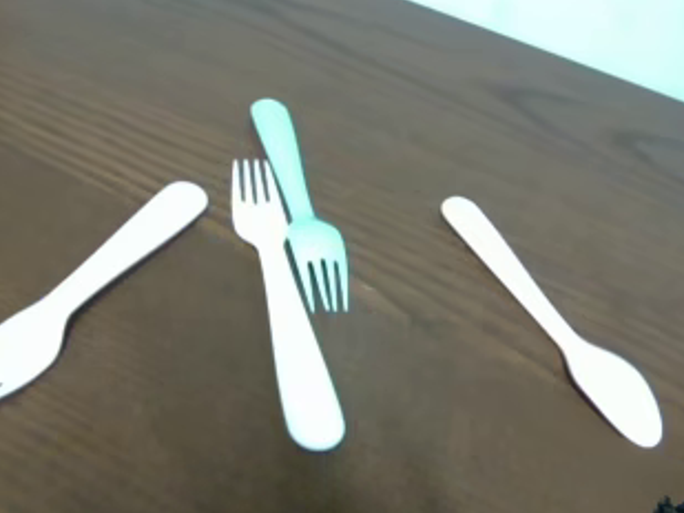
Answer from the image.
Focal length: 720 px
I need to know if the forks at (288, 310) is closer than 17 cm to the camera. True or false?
false
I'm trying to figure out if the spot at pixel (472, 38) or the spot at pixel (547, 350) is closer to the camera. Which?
the spot at pixel (547, 350)
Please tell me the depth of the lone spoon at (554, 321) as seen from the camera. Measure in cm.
around 34.5 cm
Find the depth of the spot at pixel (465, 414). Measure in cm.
around 29.5 cm
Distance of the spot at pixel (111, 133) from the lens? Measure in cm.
around 37.6 cm
